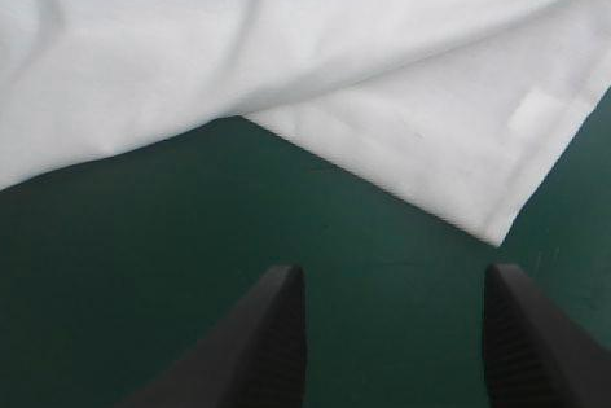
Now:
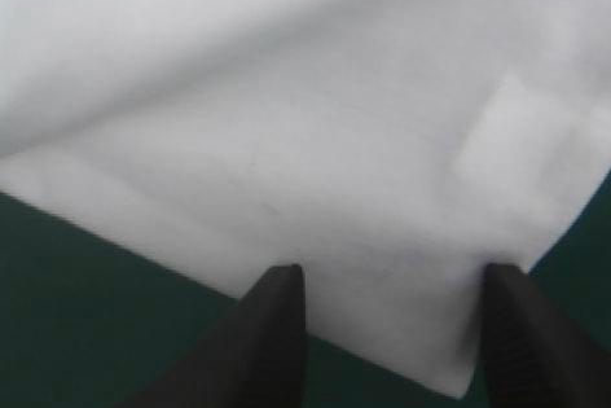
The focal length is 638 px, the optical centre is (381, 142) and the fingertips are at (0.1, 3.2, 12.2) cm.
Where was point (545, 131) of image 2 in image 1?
[550, 110]
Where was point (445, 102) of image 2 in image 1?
[505, 95]
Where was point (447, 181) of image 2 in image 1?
[503, 131]
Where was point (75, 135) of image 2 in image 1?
[323, 96]
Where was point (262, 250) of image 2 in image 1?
[410, 156]
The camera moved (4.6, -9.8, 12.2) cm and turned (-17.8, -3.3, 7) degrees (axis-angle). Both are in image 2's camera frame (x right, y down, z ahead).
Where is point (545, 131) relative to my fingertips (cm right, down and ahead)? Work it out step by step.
In image 1: (550, 110)
Lens distortion: small
Corrected for the turn = (550, 110) rotated by (17.8, 3.3, -7) degrees = (586, -126)
Shift in y = -126 − 131 = -257 px
Pixels from centre = -126 − 142 = -268 px
Depth = (focal length × move down − pixels from centre × move ahead) ÷ shift = (638 × (-9.8) − (-268) × 12.2) ÷ (-257) = (-6252.4 − (-3269.6)) ÷ (-257) = -2982.8 ÷ (-257) = 11.6 cm
Right of the camera = (x − centre x) × depth ÷ focal length = (545 − 381) × 11.6 ÷ 638 = 3.0 cm
Down from the camera = (y − centre y) × depth ÷ focal length = (131 − 142) × 11.6 ÷ 638 = -0.2 cm
Offset = (right, down, depth) − fingertips = (3.0, -0.2, 11.6) − (0.1, 3.2, 12.2) = (2.9, -3.4, -0.6) cm
Would closing now pinch that exact spot? no
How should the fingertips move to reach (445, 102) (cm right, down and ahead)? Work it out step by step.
In image 1: (505, 95)
Lens distortion: small
Corrected for the turn = (505, 95) rotated by (17.8, 3.3, -7) degrees = (535, -137)
Shift in y = -137 − 102 = -239 px
Pixels from centre = -137 − 142 = -279 px
Depth = (focal length × move down − pixels from centre × move ahead) ÷ shift = (638 × (-9.8) − (-279) × 12.2) ÷ (-239) = (-6252.4 − (-3403.8)) ÷ (-239) = -2848.6 ÷ (-239) = 11.9 cm
Right of the camera = (x − centre x) × depth ÷ focal length = (445 − 381) × 11.9 ÷ 638 = 1.2 cm
Down from the camera = (y − centre y) × depth ÷ focal length = (102 − 142) × 11.9 ÷ 638 = -0.7 cm
Offset = (right, down, depth) − fingertips = (1.2, -0.7, 11.9) − (0.1, 3.2, 12.2) = (1.1, -3.9, -0.3) cm
Would closing now pinch that exact spot? no
